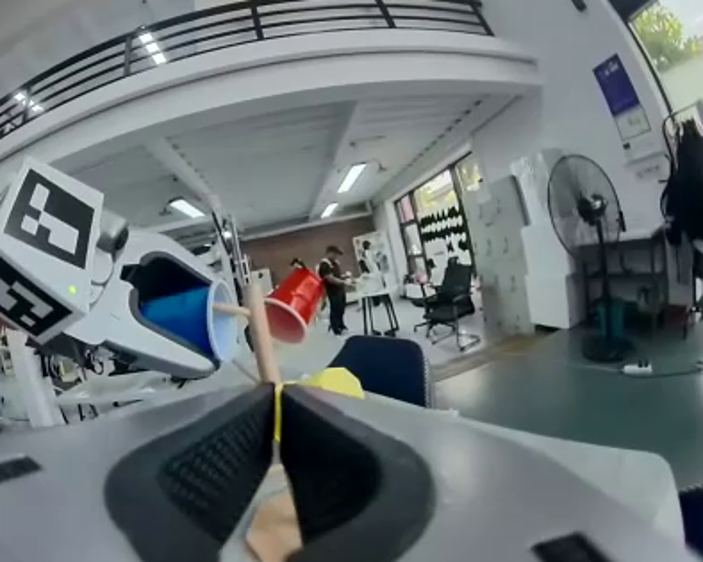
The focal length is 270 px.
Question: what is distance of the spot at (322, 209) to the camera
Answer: 5.669 m

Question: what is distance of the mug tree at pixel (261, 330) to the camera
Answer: 0.269 m

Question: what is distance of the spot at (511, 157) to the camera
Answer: 3.035 m

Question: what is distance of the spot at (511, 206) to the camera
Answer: 2.809 m

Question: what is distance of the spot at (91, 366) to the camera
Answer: 1.436 m

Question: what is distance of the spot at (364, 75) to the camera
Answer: 1.805 m

